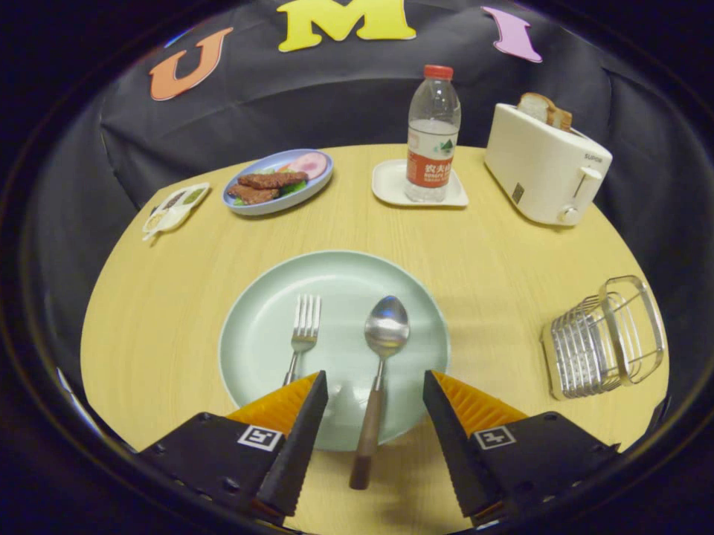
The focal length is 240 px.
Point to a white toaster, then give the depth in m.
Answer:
(546, 163), 0.199 m

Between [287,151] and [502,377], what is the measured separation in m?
0.558

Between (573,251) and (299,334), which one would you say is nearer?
(299,334)

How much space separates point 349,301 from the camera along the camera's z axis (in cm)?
23.5

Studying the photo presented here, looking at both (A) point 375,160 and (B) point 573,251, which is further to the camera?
(A) point 375,160

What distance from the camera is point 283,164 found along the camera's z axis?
43.7 centimetres

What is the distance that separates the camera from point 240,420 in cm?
7.7

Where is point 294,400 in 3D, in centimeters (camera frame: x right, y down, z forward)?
(-3.5, 8.0, 10.6)

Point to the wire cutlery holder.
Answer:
[602,338]

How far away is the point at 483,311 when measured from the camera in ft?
0.714

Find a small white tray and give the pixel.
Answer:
(390, 186)

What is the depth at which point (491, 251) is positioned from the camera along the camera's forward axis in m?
0.266

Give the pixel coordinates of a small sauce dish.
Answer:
(175, 207)

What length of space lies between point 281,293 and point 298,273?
0.030 metres

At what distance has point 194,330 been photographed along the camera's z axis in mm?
233

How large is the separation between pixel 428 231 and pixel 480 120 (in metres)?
0.511

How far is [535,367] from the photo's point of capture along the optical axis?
168 millimetres

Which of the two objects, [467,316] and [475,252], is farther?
[475,252]

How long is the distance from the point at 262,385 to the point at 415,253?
0.764 ft

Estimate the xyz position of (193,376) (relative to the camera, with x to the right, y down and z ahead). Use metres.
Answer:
(-0.191, 0.138, 0.194)

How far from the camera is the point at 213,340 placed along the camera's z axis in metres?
0.224

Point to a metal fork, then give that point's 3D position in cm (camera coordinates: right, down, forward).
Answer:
(303,327), at (-5.2, 6.5, 22.1)

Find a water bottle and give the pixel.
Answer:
(432,134)
